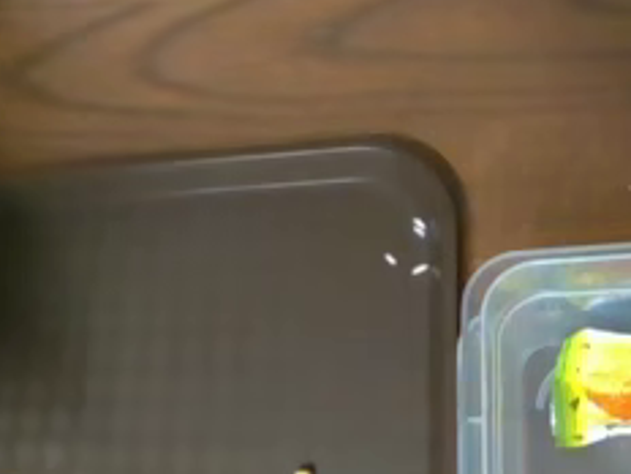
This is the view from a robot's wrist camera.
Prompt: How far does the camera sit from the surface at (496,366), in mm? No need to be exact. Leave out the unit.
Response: 388

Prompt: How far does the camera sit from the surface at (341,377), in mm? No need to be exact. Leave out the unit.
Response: 409

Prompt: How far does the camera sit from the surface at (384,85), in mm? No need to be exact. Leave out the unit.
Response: 459

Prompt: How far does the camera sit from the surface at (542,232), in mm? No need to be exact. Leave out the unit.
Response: 409

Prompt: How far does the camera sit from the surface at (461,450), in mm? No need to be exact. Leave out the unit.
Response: 382

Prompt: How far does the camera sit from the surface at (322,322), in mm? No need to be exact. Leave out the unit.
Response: 421

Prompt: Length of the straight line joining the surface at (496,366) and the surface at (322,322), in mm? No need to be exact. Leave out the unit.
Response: 84

